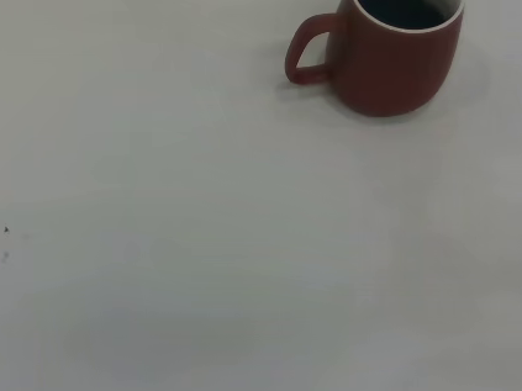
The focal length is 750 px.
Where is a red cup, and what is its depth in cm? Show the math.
Position in the image: (384, 69)
Endpoints: (286, 54), (453, 54)
Apparent span = 453 - 286 = 167 px
Real span: about 11.8 cm
Distance = focal length * real span / apparent span = 750 * 11.8 / 167 = 53.0 cm
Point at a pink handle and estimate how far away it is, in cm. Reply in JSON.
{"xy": [321, 24], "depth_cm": 54.2}
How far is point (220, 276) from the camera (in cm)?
52.6
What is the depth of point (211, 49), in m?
0.61
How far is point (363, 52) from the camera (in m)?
0.53
